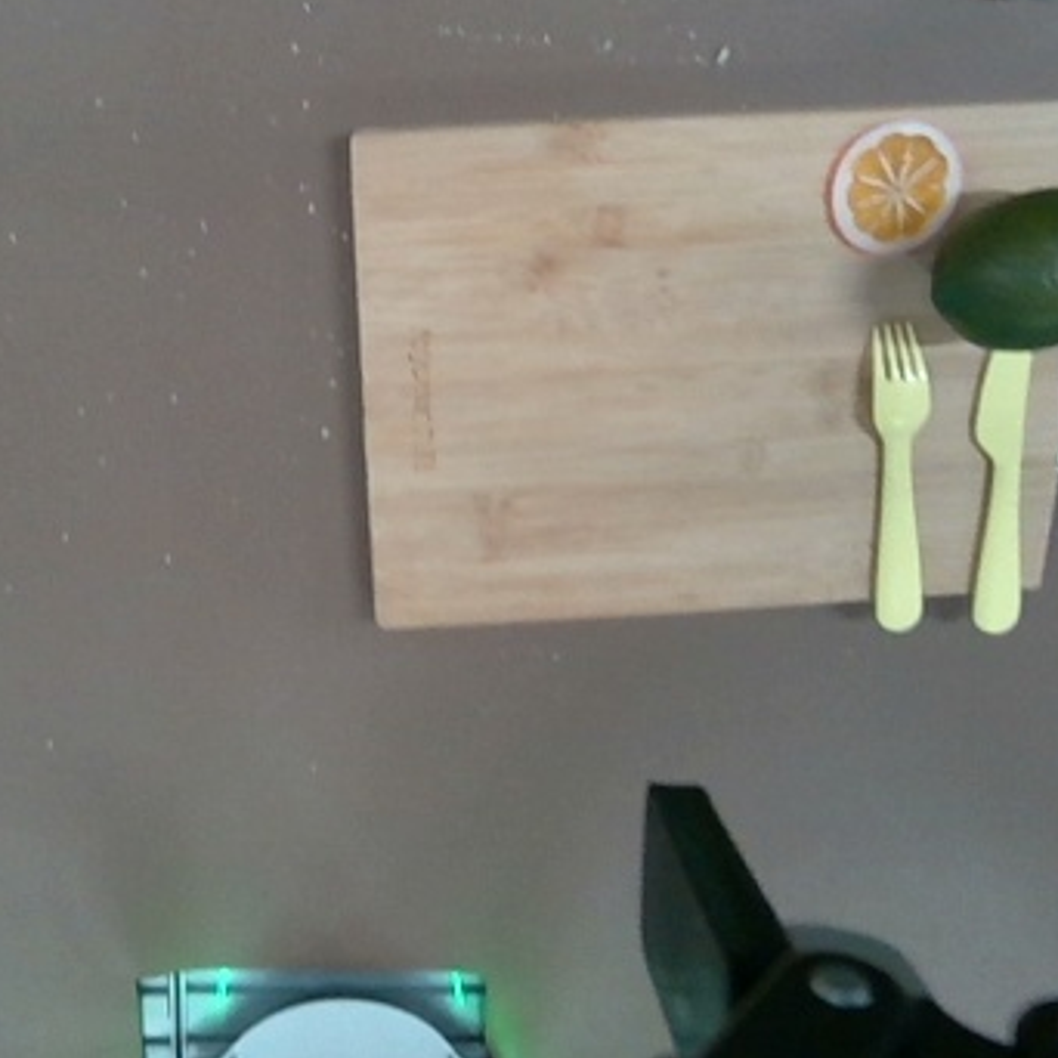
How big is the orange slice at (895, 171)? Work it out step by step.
Real span: about 5.5 cm
Opposite edges: (895, 122), (895, 252)
Span in pixels = 252 - 122 = 130 px
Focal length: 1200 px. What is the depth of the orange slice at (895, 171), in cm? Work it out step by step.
Distance = focal length * real span / span in pixels = 1200 * 5.5 / 130 = 50.8 cm
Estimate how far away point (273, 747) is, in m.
0.613
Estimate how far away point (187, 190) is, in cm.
51.6
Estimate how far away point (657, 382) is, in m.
0.538
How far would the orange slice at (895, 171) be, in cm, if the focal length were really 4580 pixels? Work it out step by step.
Distance = focal length * real span / span in pixels = 4580 * 5.5 / 130 = 193.8 cm
